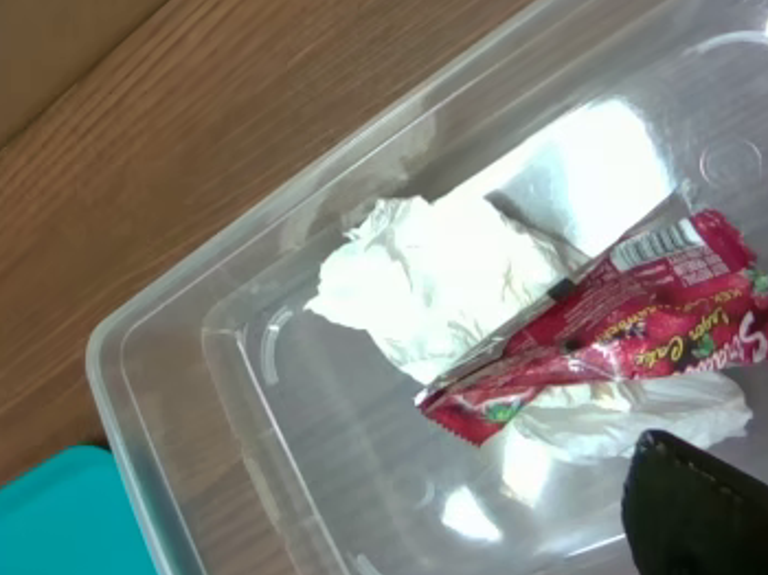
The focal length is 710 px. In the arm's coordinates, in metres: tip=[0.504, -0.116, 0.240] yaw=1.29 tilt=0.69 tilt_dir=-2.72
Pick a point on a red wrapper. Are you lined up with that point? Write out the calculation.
Red wrapper: at (674, 308)
Where the gripper would land, going straight down: (524, 336)
Error right in the picture ≈ 0.049 m
Error up in the picture ≈ 0.010 m
Picture right, in the arm's axes = (cos(yaw), sin(yaw)) = (cos(1.29), sin(1.29)) = (0.277, 0.961)
Picture up, in the arm's axes = (-sin(yaw), cos(yaw)) = (-0.961, 0.277)
Move = error right × picture right + error up × picture up = 0.049 × (0.277, 0.961) + 0.010 × (-0.961, 0.277) = (0.004, 0.050) m
Target = tip + move = (0.504, -0.116) + (0.004, 0.050) = (0.508, -0.066) m
Distance to move = √(0.004² + 0.050²) = 0.050 m
Lined up (within 0.02 m)? 0.050 ≥ 0.02, so no
